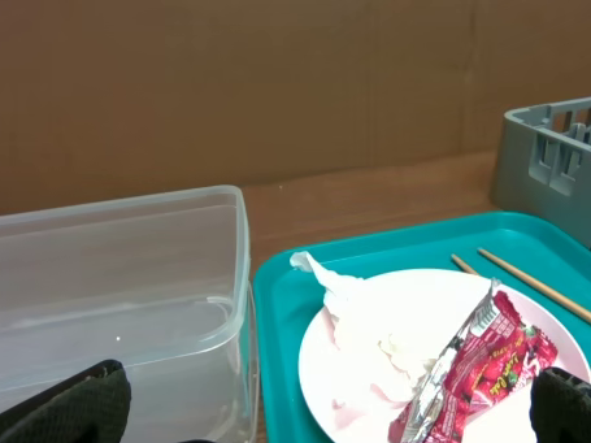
Is the teal serving tray at column 517, row 235 positioned to the left or right of the gripper in this frame? Format: JSON
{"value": "right"}
How much reach is still needed along the approach axis to get level with the teal serving tray at column 517, row 235, in inches? Format: JSON
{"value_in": 12.6}
